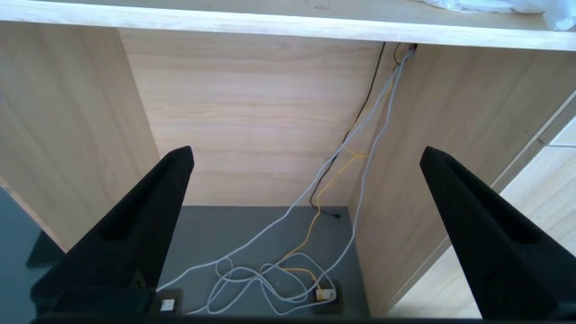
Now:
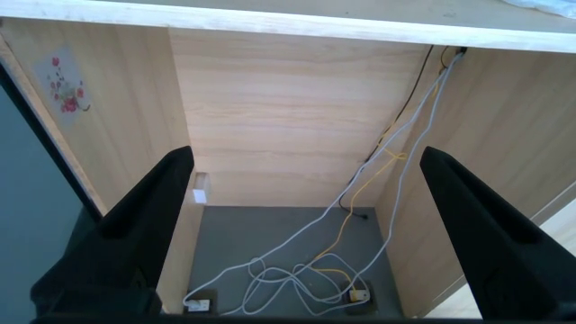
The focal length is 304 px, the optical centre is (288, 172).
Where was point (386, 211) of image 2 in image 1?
[356, 210]
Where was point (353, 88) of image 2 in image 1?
[310, 86]
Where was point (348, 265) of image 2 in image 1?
[317, 264]
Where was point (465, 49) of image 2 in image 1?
[416, 46]
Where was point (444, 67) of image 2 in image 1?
[397, 63]
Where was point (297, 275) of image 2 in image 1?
[264, 275]
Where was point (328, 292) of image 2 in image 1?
[295, 292]
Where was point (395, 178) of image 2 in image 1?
[363, 177]
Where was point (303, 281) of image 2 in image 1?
[270, 280]
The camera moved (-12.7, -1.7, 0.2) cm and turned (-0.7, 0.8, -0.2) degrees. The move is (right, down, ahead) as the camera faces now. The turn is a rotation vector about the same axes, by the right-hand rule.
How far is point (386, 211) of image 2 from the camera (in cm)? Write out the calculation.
Match in image 1: (356, 210)
Lens distortion: small
Corrected for the turn = (356, 210) rotated by (0.7, -0.8, 0.2) degrees = (351, 206)
Shift in x = 351 − 386 = -35 px
Pixels from centre = 351 − 288 = 63 px
Depth = (focal length × move right − pixels from centre × move ahead) ÷ shift = (304 × (-12.7) − 63 × 0.2) ÷ (-35) = (-3860.8 − 12.6) ÷ (-35) = -3873.4 ÷ (-35) = 110.7 cm
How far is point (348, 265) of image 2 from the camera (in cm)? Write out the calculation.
Match in image 1: (317, 264)
Lens distortion: small
Corrected for the turn = (317, 264) rotated by (0.7, -0.8, 0.2) degrees = (312, 260)
Shift in x = 312 − 348 = -36 px
Pixels from centre = 312 − 288 = 24 px
Depth = (focal length × move right − pixels from centre × move ahead) ÷ shift = (304 × (-12.7) − 24 × 0.2) ÷ (-36) = (-3860.8 − 4.8) ÷ (-36) = -3865.6 ÷ (-36) = 107.4 cm
